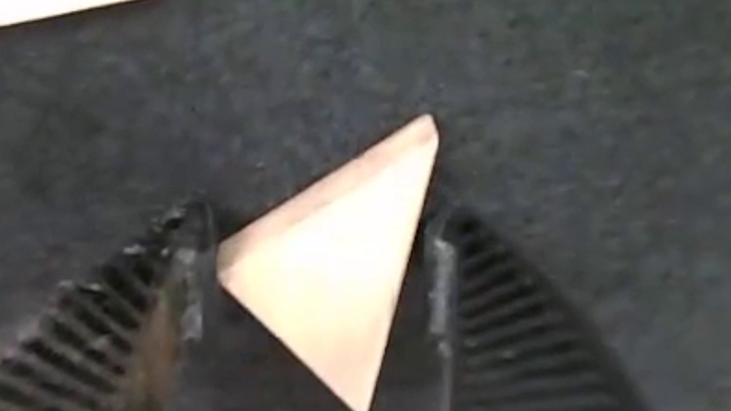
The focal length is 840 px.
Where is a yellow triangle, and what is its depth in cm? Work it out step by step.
Position in the image: (319, 267)
Edge pixels: (245, 228), (405, 269)
Size in pixels = √((405 − 245)² + (269 − 228)²) = 165 px
Real size ≈ 2.4 cm
Depth = focal length × real size / size in pixels = 840 × 2.4 / 165 = 12.2 cm
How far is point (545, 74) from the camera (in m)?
0.111
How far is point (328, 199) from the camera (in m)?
0.117
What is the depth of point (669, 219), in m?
0.122
